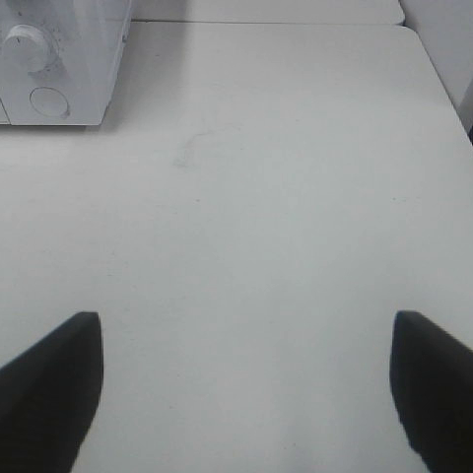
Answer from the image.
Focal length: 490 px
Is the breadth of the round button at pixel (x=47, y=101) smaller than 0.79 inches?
no
